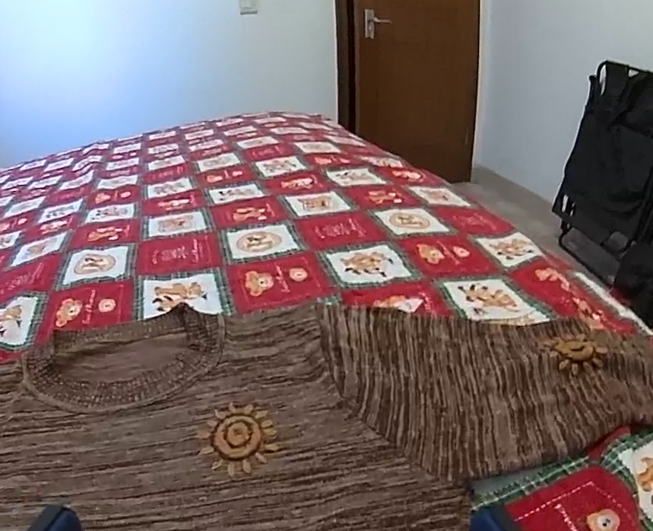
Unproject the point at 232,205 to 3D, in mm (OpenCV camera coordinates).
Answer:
(-131, -88, 654)

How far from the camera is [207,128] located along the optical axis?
4.053 ft

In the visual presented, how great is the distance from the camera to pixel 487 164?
2.773 m

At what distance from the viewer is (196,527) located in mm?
218

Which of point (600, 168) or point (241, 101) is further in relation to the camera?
point (241, 101)

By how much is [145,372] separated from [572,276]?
461 mm

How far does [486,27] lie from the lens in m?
2.431

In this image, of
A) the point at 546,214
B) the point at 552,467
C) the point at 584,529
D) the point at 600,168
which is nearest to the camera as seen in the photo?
the point at 584,529

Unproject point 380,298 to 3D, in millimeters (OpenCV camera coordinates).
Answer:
(50, 30, 435)

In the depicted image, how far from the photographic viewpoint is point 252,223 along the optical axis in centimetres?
59.6

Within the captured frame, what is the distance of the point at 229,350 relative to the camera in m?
0.357

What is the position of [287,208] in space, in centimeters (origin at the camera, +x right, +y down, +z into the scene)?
(-5.2, -7.8, 63.7)

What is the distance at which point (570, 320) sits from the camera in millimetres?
379

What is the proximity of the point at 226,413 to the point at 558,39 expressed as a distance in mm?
2458

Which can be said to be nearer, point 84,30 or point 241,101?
point 84,30

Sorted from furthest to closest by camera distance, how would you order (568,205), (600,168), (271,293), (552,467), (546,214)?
(546,214) > (568,205) > (600,168) > (271,293) > (552,467)

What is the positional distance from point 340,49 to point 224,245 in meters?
2.090

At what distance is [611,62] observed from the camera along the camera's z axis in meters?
1.648

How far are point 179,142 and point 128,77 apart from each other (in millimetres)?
1166

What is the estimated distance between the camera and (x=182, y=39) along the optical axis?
198.4cm

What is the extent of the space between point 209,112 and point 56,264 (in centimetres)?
186.8

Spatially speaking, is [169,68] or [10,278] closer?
[10,278]

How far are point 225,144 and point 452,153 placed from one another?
203.0 centimetres
